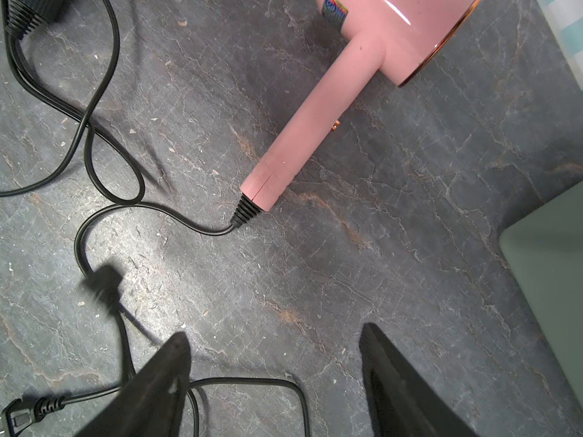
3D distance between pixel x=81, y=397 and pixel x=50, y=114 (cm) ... 25.5
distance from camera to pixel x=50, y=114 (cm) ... 21.5
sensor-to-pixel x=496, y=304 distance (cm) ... 27.4
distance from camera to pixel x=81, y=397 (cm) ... 21.8
